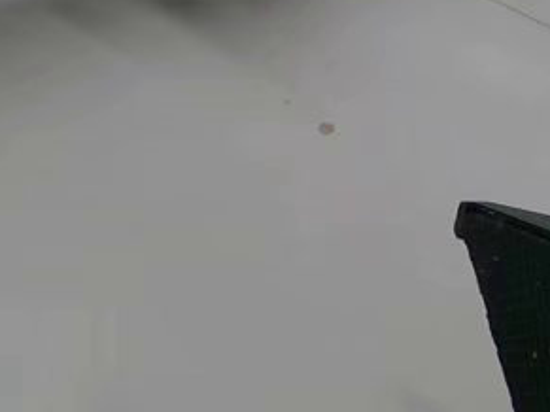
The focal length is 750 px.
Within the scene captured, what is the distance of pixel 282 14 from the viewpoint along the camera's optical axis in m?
0.310

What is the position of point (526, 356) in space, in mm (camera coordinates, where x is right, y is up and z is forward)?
(29, -17, 95)

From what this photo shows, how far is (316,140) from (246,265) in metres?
0.059

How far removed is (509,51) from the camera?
0.980 feet

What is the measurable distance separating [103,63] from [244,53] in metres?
0.057

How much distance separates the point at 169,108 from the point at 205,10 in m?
0.057

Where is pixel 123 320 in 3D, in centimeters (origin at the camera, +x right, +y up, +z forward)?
(-4.4, -3.4, 22.0)

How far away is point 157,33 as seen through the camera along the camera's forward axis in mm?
302

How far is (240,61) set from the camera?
294 mm

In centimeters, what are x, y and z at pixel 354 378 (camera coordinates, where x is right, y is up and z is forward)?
(2.0, -4.5, 20.6)

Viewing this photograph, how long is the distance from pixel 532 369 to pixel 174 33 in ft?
0.779

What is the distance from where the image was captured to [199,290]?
9.02 inches

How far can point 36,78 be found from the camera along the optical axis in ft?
0.939

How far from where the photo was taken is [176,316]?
0.730 ft

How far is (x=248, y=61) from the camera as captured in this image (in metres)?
0.294

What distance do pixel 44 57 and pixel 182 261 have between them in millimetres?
117

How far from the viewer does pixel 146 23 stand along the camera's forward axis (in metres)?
0.305
